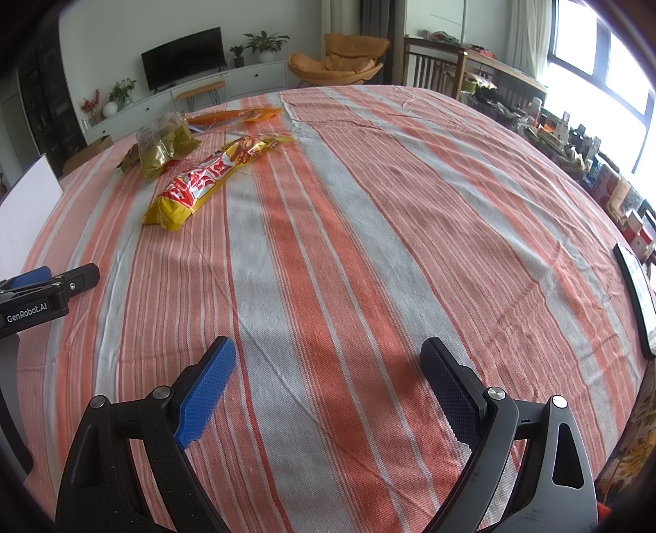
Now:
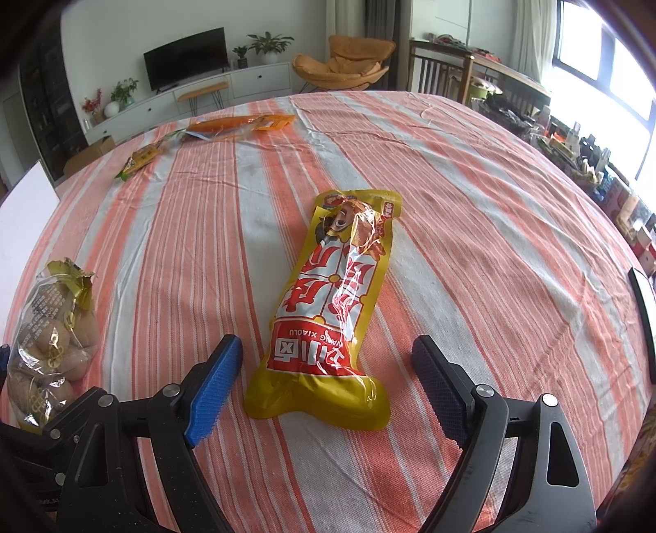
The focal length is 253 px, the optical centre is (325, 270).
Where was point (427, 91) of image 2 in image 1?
[421, 86]
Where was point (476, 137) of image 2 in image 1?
[455, 123]
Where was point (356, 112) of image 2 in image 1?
[339, 103]
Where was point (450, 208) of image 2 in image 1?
[416, 180]
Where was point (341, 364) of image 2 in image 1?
moved
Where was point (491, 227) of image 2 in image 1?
[457, 196]
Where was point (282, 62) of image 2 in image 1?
[278, 61]
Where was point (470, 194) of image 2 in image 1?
[439, 169]
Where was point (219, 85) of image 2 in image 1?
[216, 83]
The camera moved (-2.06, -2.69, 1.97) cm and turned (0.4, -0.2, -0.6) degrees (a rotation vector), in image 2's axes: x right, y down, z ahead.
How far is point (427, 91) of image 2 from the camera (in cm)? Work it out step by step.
Same point in image 1: (421, 86)
Lens distortion: too large to triangulate
Depth ~ 163.3 cm
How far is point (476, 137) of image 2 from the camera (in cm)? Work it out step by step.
Same point in image 1: (455, 123)
Lens distortion: too large to triangulate
Depth ~ 29.8 cm
